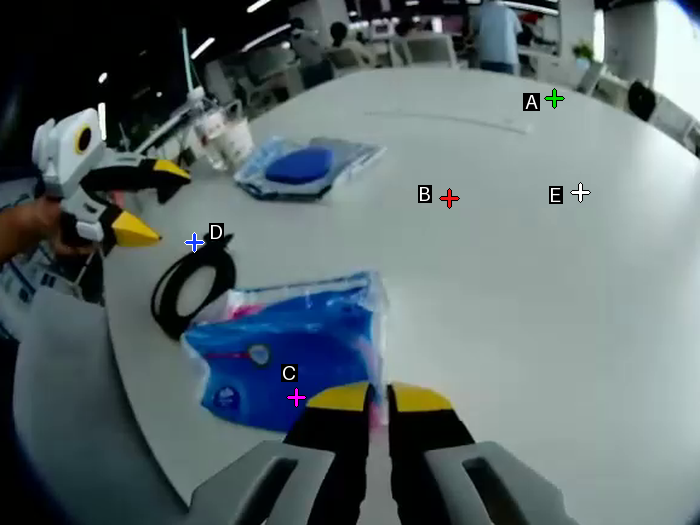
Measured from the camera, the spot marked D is 0.30 meters away.
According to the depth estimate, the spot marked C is 0.13 meters from the camera.
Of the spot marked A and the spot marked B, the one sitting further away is the spot marked A.
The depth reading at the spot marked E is 0.19 meters.
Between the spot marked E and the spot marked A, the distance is 0.47 meters.
